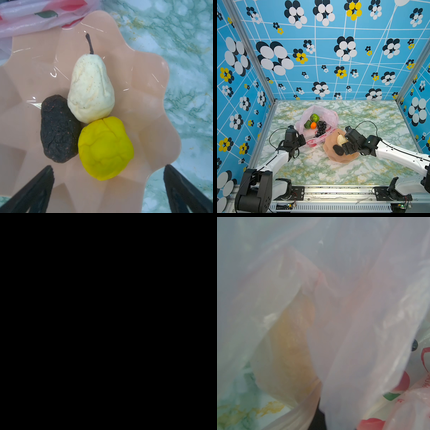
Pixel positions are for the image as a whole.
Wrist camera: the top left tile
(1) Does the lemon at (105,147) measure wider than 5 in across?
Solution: No
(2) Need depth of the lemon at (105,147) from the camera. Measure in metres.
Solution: Approx. 0.13 m
